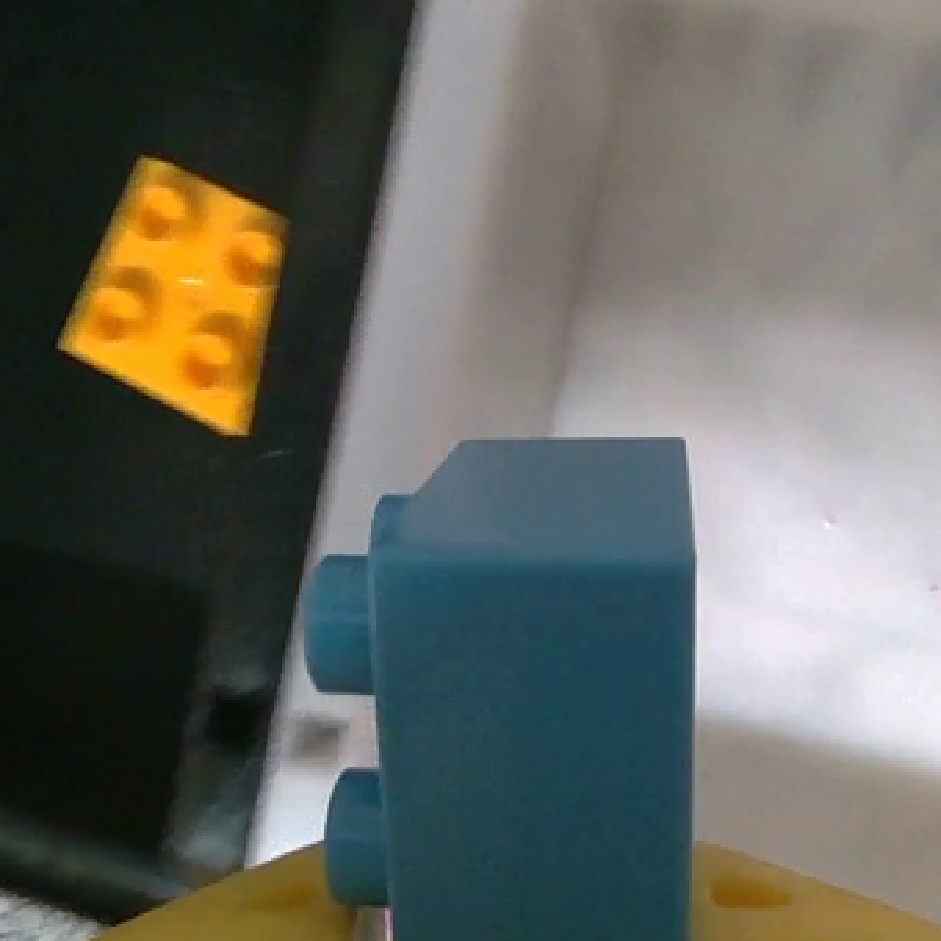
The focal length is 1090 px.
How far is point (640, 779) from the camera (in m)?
0.057
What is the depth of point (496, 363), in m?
0.132
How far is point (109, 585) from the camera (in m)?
0.203
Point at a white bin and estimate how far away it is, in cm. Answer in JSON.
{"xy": [820, 145], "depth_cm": 17.7}
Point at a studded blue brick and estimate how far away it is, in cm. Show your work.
Position in the image: (521, 621)
Edge pixels: (380, 794), (690, 794)
Size in pixels = 690 - 380 = 310 px
Physical size: about 1.7 cm
Distance from the camera = focal length * physical size / size in pixels = 1090 * 1.7 / 310 = 6.0 cm
